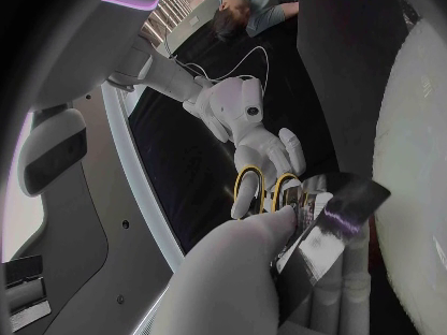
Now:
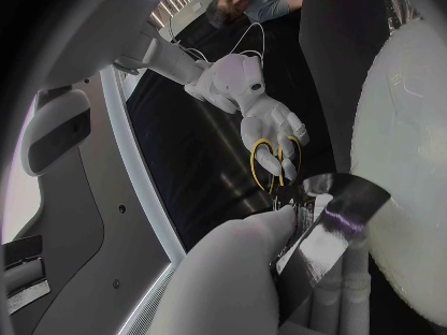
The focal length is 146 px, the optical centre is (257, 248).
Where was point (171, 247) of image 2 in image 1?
[175, 261]
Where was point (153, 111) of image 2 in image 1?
[154, 126]
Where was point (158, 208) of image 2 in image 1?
[162, 223]
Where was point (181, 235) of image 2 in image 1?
[185, 249]
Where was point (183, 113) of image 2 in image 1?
[184, 127]
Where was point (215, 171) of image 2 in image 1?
[217, 184]
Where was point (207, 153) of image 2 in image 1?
[210, 166]
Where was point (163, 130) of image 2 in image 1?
[165, 145]
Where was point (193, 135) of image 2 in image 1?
[195, 150]
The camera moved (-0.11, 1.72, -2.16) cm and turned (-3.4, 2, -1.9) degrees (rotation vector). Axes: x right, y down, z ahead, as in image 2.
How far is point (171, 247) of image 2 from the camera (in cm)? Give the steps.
Same point in image 1: (175, 261)
Lens distortion: too large to triangulate
Depth by eye ~ 160.8 cm
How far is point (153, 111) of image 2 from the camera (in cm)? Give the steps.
Same point in image 1: (154, 126)
Lens distortion: too large to triangulate
Depth by eye ~ 100.5 cm
